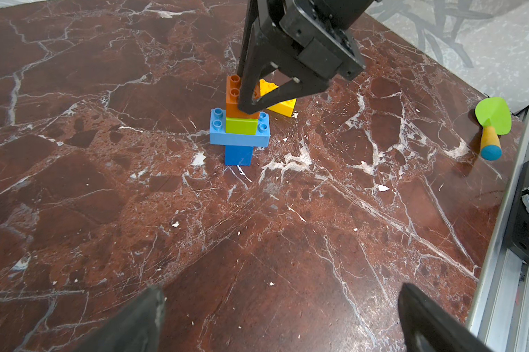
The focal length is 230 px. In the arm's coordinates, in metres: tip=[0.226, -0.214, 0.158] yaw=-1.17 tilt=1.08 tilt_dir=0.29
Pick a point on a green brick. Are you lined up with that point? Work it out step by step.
Green brick: pixel (241, 126)
Where the gripper would land if lowered vertically: (246, 317)
Offset right in the picture: about -0.025 m
Offset up in the picture: about 0.149 m
Picture right, in the arm's axes = (cos(yaw), sin(yaw)) = (cos(-1.17), sin(-1.17)) = (0.390, -0.921)
Picture up, in the arm's axes = (-sin(yaw), cos(yaw)) = (0.921, 0.390)
Move = offset right * picture right + offset up * picture up = -0.025 * (0.390, -0.921) + 0.149 * (0.921, 0.390) = (0.127, 0.081) m
New position = tip + move = (0.226, -0.214) + (0.127, 0.081) = (0.353, -0.133) m
Distance to move = sqrt(0.127^2 + 0.081^2) = 0.151 m
Lined up (within 0.02 m)? 0.151 >= 0.02, so no
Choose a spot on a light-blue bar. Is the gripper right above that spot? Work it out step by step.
Light-blue bar: pixel (218, 130)
Where the gripper would land if lowered vertically: (246, 317)
Offset right in the picture: about -0.048 m
Offset up in the picture: about 0.152 m
Picture right, in the arm's axes = (cos(yaw), sin(yaw)) = (cos(-1.17), sin(-1.17)) = (0.390, -0.921)
Picture up, in the arm's axes = (-sin(yaw), cos(yaw)) = (0.921, 0.390)
Move = offset right * picture right + offset up * picture up = -0.048 * (0.390, -0.921) + 0.152 * (0.921, 0.390) = (0.121, 0.103) m
New position = tip + move = (0.226, -0.214) + (0.121, 0.103) = (0.347, -0.111) m
Distance to move = sqrt(0.121^2 + 0.103^2) = 0.159 m
Lined up (within 0.02 m)? 0.159 >= 0.02, so no
